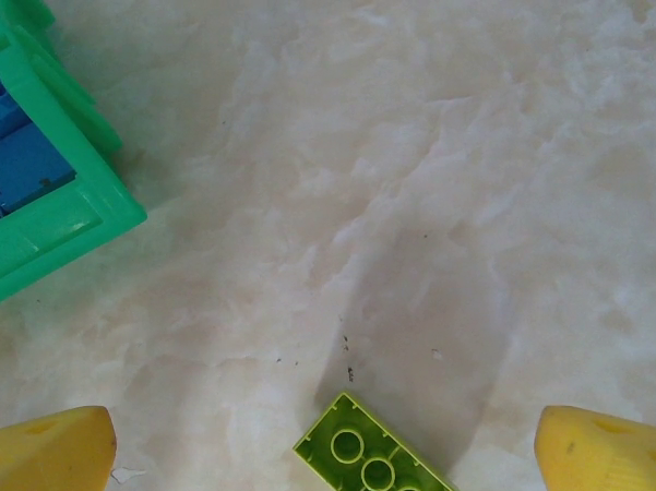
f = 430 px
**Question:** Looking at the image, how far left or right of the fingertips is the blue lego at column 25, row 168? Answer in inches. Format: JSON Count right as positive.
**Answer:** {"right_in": -5.2}

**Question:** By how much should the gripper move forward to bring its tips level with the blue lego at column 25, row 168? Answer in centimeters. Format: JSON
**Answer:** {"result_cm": 11.9}

